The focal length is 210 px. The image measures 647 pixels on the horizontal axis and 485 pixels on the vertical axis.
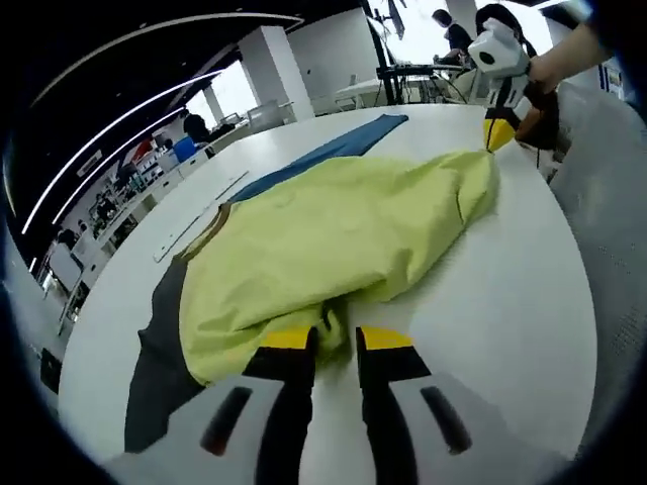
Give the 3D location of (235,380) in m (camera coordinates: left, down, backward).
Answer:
(0.037, 0.054, -0.061)

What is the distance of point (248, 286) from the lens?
0.541 feet

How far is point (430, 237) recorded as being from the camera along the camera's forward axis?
0.145 metres

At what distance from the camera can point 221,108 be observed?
4487 millimetres

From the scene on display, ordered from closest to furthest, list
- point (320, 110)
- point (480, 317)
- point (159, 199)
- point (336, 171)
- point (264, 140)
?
point (480, 317)
point (336, 171)
point (264, 140)
point (159, 199)
point (320, 110)

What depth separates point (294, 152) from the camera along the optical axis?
451 millimetres

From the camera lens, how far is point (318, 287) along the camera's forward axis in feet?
0.447

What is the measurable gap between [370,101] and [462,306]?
7.791ft

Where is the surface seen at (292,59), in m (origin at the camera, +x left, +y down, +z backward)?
(0.849, -3.729, -3.231)

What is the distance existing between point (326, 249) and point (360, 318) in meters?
0.062

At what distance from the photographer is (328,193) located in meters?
0.255

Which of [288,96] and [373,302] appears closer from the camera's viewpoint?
[373,302]

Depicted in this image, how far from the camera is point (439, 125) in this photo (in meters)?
0.359

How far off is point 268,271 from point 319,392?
0.342 feet

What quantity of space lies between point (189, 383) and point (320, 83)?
5294mm

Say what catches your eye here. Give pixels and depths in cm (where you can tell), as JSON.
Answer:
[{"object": "round white table", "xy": [506, 303], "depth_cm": 10.3}, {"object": "soft yellow-green fabric garment", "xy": [334, 238], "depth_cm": 17.9}, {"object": "blue sleeve", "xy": [334, 150], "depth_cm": 37.3}, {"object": "thin pale strip", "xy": [192, 227], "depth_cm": 34.1}, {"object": "dark grey sleeve", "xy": [157, 364]}]

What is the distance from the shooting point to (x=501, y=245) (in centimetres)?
13.6

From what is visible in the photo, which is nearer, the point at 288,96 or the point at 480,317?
the point at 480,317
